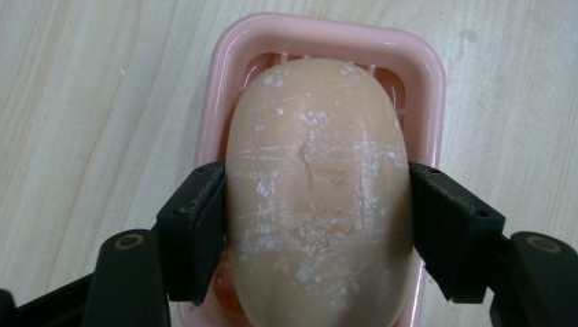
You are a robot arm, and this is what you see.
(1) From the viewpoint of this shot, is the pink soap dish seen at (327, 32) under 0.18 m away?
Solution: Yes.
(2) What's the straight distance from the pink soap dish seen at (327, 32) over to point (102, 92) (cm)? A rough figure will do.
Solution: 11 cm.
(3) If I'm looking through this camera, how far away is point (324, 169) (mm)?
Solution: 76 mm.
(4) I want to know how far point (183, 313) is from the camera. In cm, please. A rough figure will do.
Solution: 10 cm.
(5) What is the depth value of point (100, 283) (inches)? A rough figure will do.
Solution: 2 in.
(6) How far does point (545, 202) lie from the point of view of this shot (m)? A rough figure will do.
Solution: 0.14 m.
